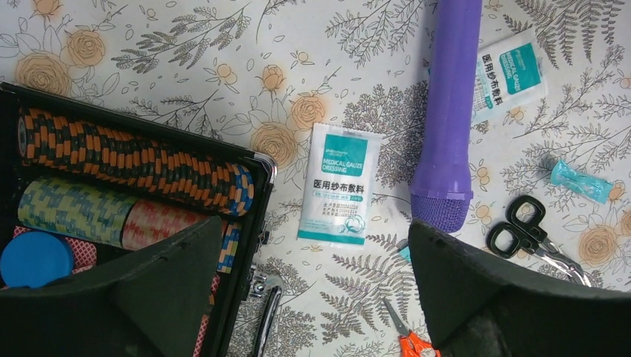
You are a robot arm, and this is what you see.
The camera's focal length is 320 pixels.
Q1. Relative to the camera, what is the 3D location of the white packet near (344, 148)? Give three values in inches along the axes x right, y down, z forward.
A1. 0.9, -1.1, 10.6

